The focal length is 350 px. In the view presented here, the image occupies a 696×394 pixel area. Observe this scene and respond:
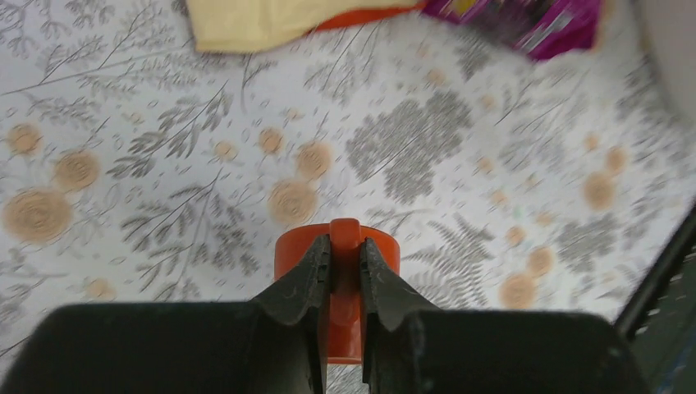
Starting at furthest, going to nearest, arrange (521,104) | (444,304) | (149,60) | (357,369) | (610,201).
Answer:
(610,201) > (521,104) > (444,304) > (357,369) > (149,60)

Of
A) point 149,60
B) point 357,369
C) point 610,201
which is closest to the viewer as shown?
point 149,60

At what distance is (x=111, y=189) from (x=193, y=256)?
3.08 inches

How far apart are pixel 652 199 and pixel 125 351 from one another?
0.51 m

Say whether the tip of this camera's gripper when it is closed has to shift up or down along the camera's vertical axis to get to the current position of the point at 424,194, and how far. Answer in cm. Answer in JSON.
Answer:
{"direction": "up", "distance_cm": 2.5}

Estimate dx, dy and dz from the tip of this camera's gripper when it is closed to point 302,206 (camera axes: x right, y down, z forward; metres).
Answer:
(-0.038, -0.014, 0.149)

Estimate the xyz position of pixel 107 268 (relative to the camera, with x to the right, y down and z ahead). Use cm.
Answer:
(-18.1, 5.1, 26.1)

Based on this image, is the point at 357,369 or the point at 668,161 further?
the point at 668,161

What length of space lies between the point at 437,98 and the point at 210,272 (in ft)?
0.82

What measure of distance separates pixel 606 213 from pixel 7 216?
53.6 centimetres

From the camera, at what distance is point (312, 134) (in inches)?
11.87

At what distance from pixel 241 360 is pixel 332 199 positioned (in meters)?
0.27

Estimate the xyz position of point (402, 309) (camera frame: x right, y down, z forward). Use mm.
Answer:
(11, 23, 75)

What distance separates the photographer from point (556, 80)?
0.37m

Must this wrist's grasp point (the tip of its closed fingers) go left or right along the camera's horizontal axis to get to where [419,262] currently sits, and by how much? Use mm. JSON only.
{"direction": "right", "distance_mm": 66}

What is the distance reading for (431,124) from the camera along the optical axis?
12.96 inches

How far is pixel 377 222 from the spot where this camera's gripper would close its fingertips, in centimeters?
16.7

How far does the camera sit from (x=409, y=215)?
0.32 metres

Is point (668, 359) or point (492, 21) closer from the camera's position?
point (492, 21)

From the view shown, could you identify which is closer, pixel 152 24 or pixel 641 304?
pixel 152 24

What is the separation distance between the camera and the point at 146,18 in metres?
0.27

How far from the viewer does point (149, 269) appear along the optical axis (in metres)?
0.27

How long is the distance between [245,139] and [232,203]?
53mm

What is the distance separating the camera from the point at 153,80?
27.2 centimetres

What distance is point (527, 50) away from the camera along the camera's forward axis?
0.34 m

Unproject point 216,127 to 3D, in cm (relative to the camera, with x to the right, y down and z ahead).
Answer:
(-10.7, -5.9, 28.2)

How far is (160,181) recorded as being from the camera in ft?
0.89
